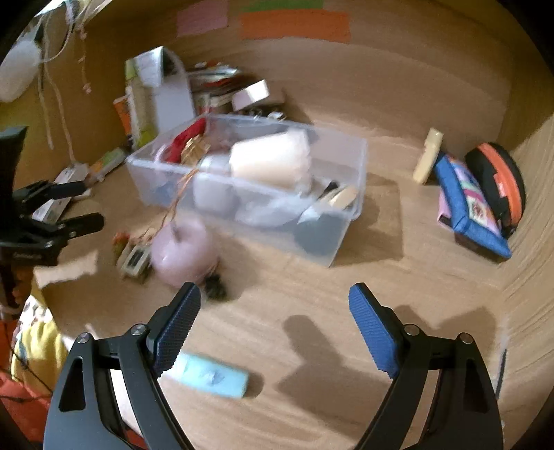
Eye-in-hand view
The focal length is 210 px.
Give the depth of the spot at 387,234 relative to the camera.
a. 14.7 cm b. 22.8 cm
b
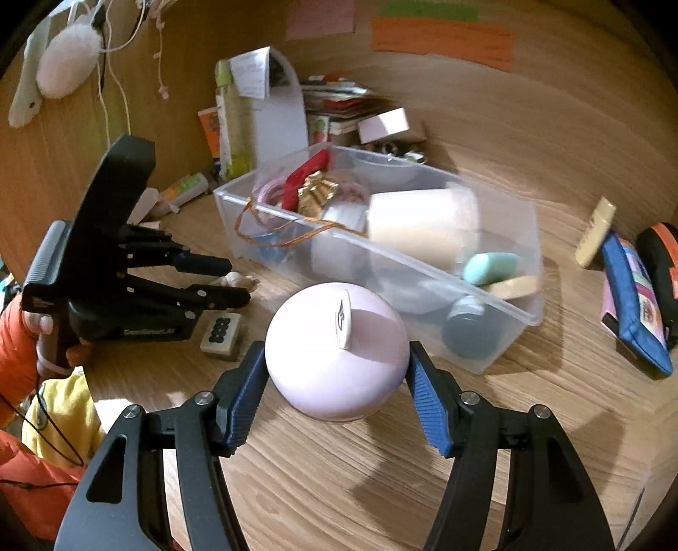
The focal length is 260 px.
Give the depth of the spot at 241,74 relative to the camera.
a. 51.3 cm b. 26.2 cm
b
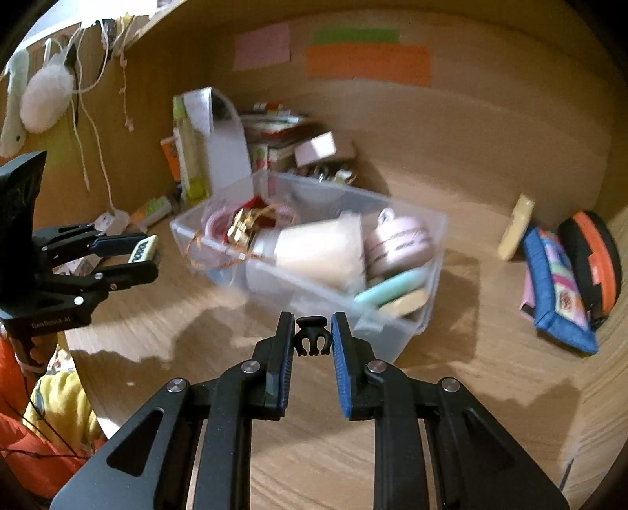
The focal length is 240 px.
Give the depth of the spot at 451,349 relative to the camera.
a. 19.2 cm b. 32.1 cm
a
